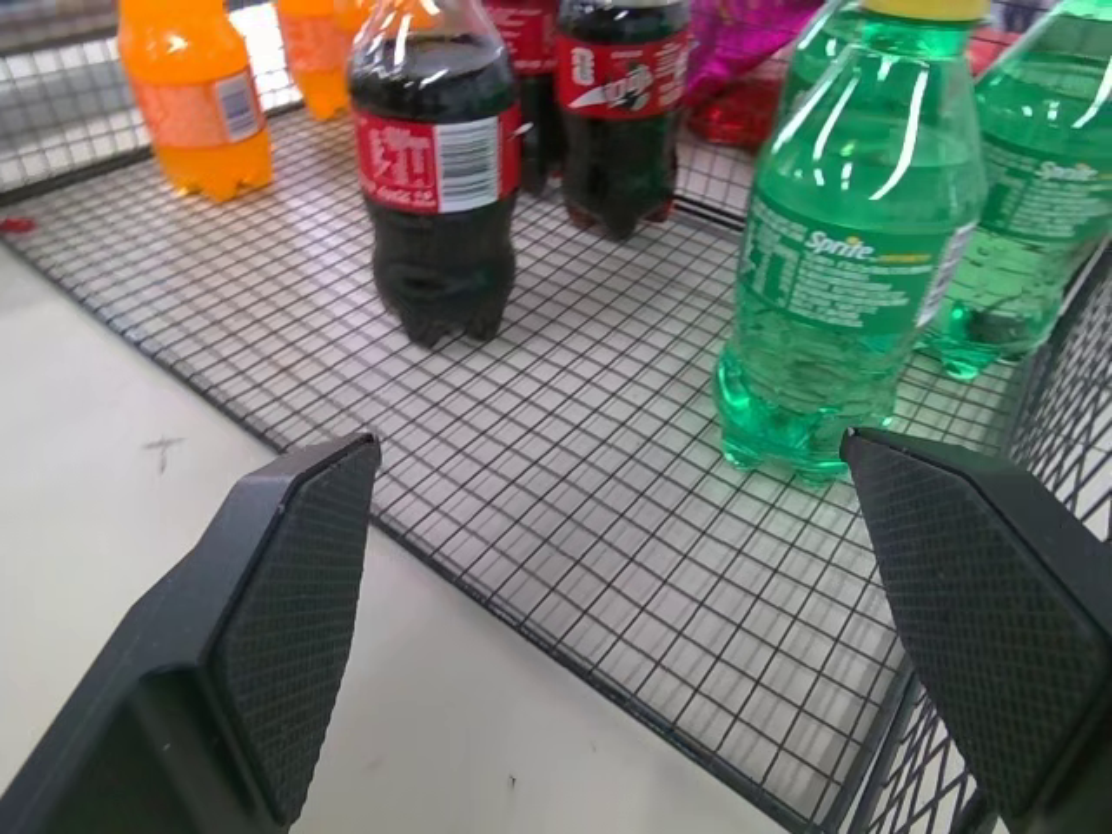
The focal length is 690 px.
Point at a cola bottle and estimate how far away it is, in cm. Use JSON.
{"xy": [430, 77], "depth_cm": 23.1}
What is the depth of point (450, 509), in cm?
23.9
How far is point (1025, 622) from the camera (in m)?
0.065
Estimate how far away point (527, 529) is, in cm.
23.4
